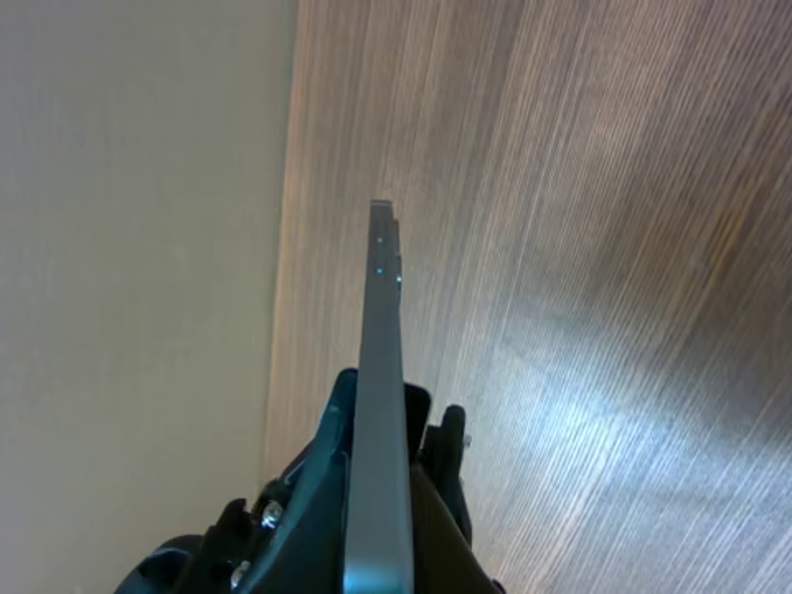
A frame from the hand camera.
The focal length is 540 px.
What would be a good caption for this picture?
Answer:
A dark gripper with a slim grey object between its jaws, above a wood-grain surface beside a plain beige area.
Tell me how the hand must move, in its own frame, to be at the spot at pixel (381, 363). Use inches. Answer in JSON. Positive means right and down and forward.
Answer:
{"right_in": 0.0, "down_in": -0.7, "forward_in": 0.5}
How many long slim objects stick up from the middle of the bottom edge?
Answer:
One
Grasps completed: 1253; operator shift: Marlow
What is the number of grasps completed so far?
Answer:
1253 grasps
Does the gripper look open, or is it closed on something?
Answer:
Closed on something
